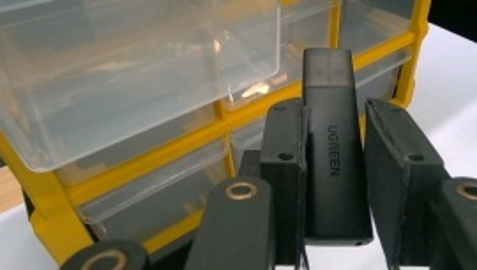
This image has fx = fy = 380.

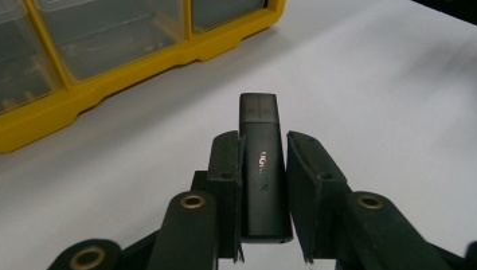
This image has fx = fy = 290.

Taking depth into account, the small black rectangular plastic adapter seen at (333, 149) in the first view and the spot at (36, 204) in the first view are 22cm apart.
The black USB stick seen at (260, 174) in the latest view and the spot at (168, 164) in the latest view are 15cm apart.
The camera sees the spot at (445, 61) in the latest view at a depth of 36cm.
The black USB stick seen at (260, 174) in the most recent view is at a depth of 9cm.
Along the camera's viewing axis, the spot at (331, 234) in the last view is 7cm out.
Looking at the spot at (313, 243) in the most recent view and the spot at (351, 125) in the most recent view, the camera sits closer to the spot at (313, 243) in the most recent view.
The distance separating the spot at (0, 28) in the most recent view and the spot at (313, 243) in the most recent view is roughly 22cm.
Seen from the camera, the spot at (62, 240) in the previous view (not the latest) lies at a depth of 28cm.
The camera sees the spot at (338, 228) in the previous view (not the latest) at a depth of 8cm.
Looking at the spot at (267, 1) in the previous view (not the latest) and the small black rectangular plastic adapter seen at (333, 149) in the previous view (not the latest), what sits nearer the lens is the small black rectangular plastic adapter seen at (333, 149) in the previous view (not the latest).
